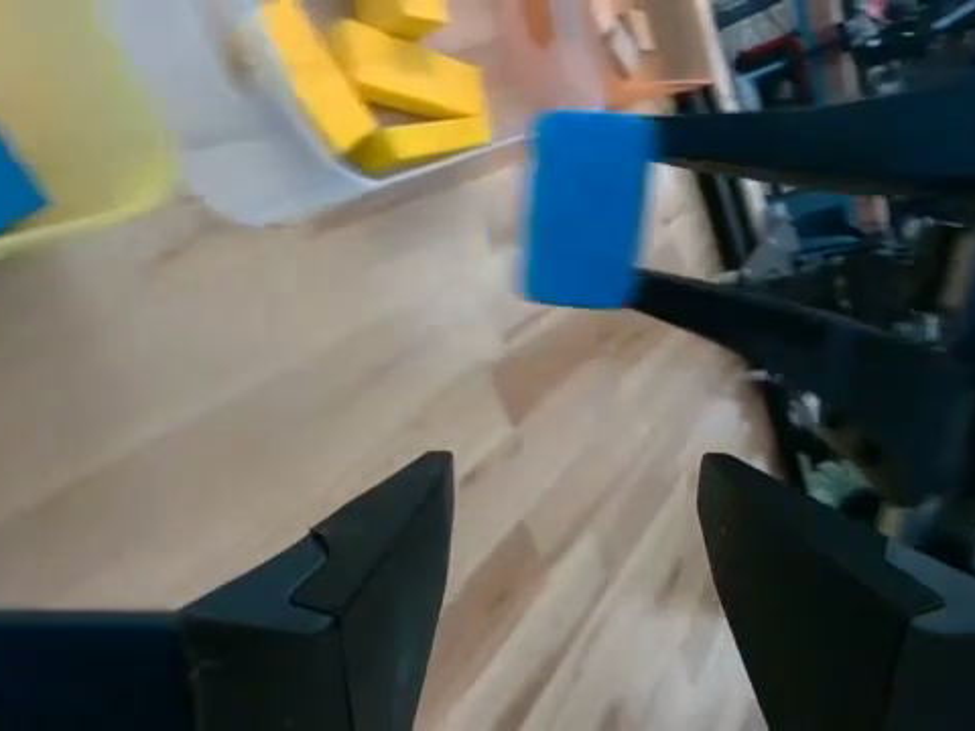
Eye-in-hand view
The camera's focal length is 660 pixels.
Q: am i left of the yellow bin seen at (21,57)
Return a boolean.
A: False
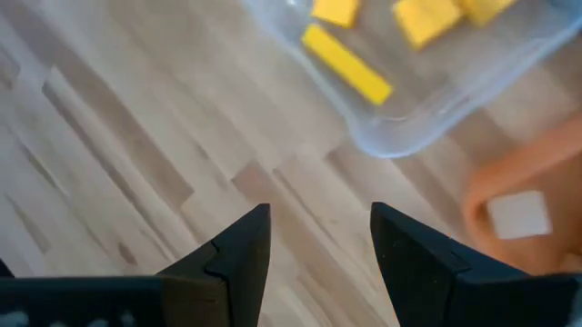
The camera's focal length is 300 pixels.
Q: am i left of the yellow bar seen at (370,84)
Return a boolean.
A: True
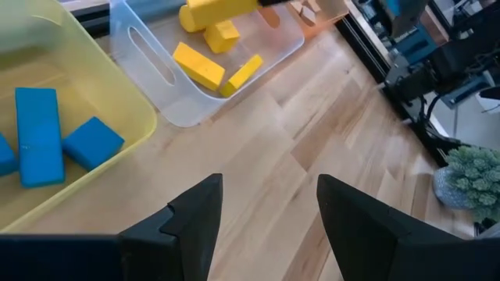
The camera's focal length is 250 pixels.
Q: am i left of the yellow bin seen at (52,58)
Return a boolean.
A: False
